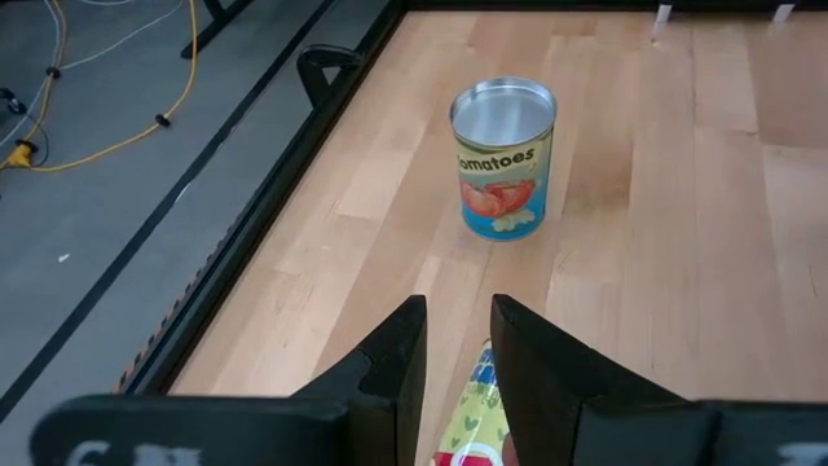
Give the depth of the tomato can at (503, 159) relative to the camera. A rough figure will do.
26 centimeters.
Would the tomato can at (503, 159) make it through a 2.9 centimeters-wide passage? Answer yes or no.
No.
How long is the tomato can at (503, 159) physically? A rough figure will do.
12 centimeters.
